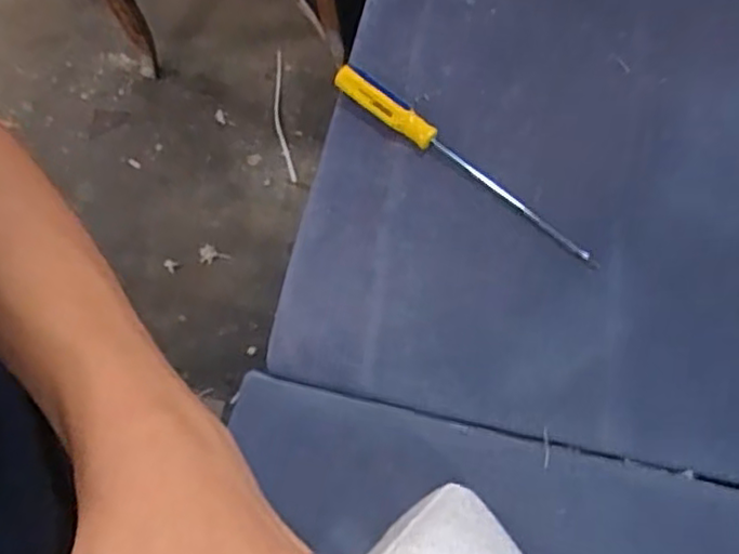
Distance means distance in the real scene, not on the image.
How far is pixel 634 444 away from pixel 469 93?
0.389 meters

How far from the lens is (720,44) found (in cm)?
74.5

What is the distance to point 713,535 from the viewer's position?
0.621 meters

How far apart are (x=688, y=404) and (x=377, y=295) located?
0.307 m

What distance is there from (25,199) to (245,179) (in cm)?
135.3

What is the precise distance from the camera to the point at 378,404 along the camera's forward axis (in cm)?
66.4

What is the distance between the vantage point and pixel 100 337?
265 mm

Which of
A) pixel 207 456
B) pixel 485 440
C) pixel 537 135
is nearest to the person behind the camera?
pixel 207 456

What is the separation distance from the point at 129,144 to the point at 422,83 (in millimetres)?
1169

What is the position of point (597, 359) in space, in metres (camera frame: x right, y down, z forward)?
(0.214, 0.077, 0.662)

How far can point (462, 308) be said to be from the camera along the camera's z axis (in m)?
0.683

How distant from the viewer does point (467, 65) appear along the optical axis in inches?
30.28

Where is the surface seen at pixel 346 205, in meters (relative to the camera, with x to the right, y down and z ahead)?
(-0.021, -0.071, 0.713)

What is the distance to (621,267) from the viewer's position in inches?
26.90

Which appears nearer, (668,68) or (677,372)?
(677,372)

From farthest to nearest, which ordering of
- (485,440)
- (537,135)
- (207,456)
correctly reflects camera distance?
(537,135) > (485,440) > (207,456)

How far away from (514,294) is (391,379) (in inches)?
5.54

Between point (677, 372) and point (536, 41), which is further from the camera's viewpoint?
point (536, 41)

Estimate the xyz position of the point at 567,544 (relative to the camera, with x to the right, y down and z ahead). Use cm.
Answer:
(17.2, 23.1, 62.1)

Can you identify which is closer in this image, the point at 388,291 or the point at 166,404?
the point at 166,404

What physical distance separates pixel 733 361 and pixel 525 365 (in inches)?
7.73

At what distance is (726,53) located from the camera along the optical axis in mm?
741

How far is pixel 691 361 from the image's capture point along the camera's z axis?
2.150ft
